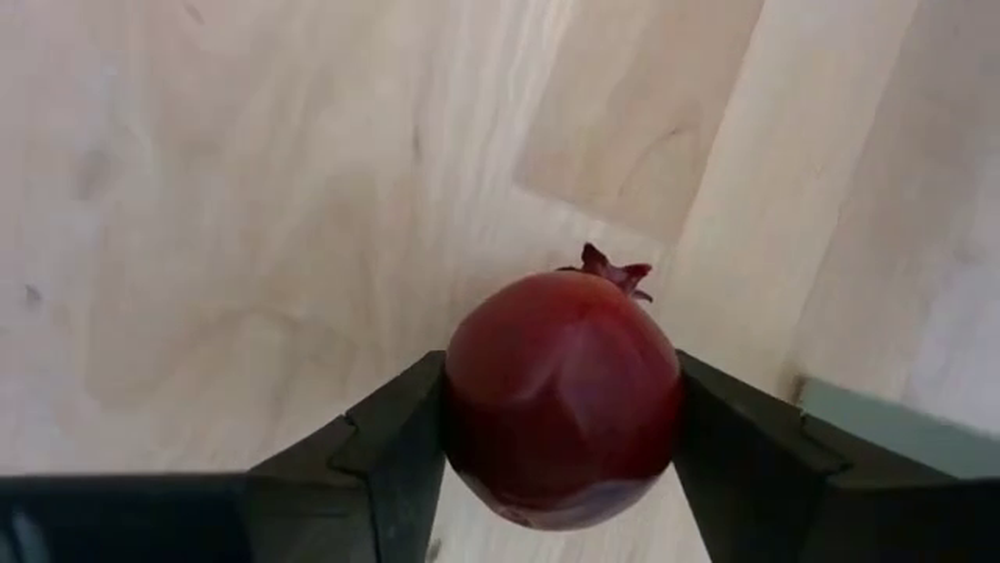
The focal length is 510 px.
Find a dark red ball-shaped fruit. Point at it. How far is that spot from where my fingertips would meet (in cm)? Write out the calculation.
Where the fingertips would meet: pixel (550, 371), depth ≈ 10.9 cm
Dark red ball-shaped fruit: pixel (564, 390), depth ≈ 8.2 cm
Ahead = object depth - fingertip depth = 8.2 - 10.9 = -2.7 cm
Right of the fingertips ≈ 0.0 cm
Down from the fingertips ≈ -0.2 cm
Total distance = sqrt(ahead^2 + right^2 + down^2) = sqrt((-2.7)^2 + 0.0^2 + (-0.2)^2) = 2.7 cm
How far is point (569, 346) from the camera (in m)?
0.08
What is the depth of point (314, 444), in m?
0.07
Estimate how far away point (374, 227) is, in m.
0.12
